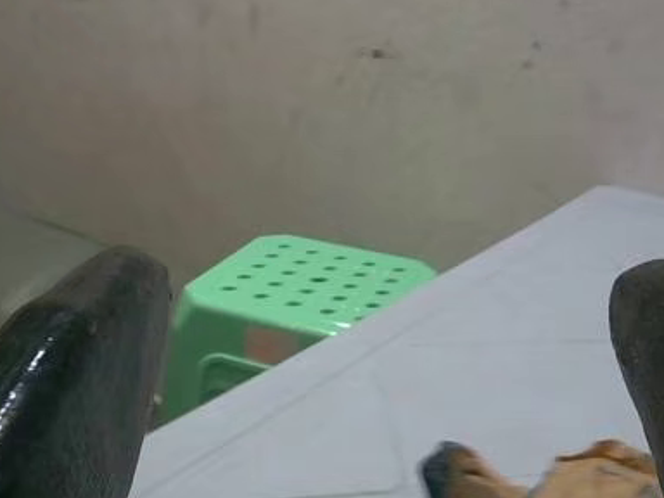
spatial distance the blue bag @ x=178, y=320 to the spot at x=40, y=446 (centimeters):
blue bag not visible
